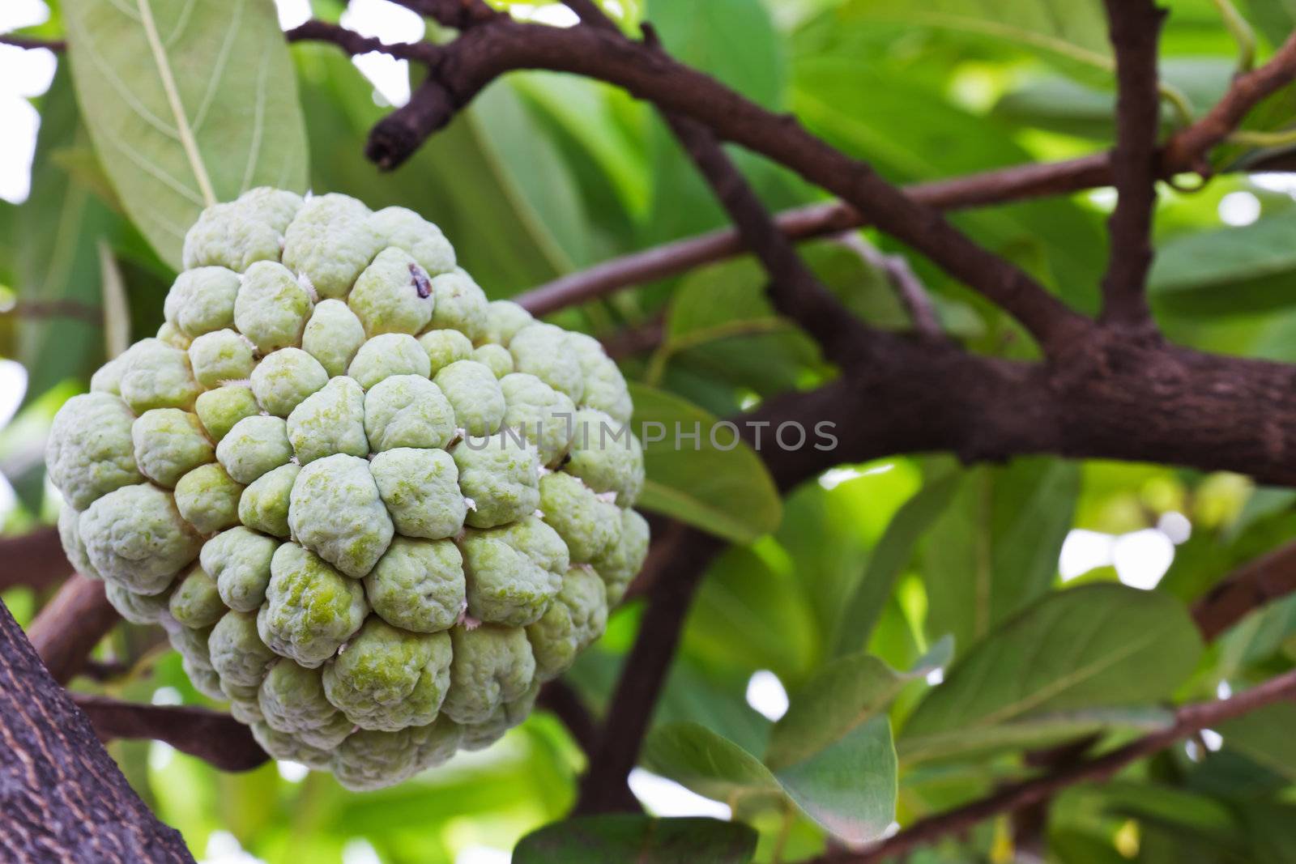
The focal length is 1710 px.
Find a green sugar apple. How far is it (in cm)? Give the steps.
Position in the image: (353, 485)
Edges: (166, 308), (555, 676)
Apparent size = sqrt((555 - 166)**2 + (676 - 308)**2) = 535 px
True size ~ 7.8 cm
Depth = focal length * true size / apparent size = 1710 * 7.8 / 535 = 24.9 cm
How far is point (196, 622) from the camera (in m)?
0.249
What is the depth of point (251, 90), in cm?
29.4
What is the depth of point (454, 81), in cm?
27.8
